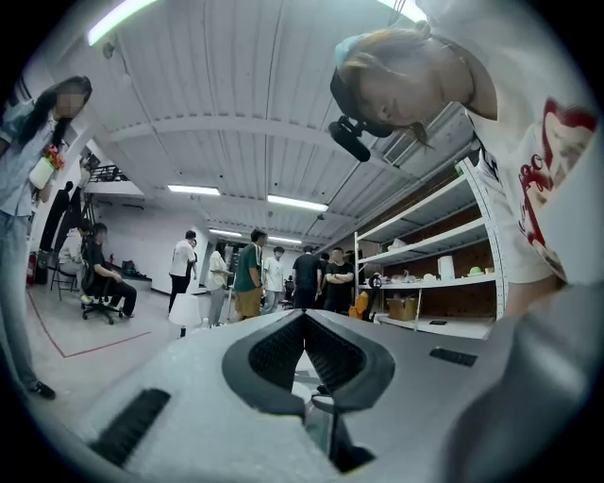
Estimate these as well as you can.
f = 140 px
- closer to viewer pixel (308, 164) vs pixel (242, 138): pixel (242, 138)
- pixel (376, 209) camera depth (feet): 10
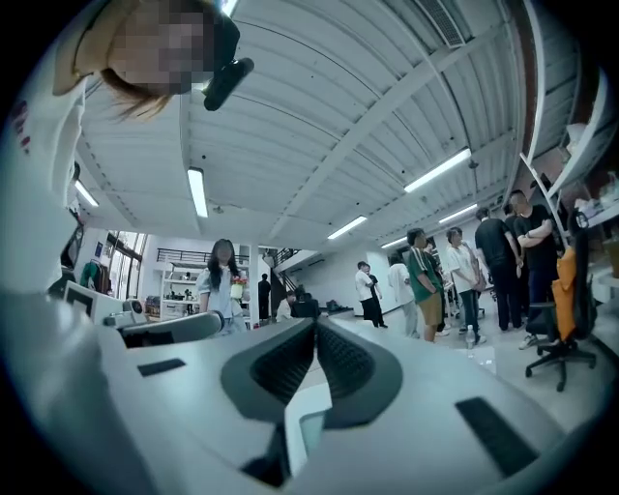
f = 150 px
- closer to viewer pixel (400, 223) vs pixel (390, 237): pixel (400, 223)
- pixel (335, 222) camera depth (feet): 14
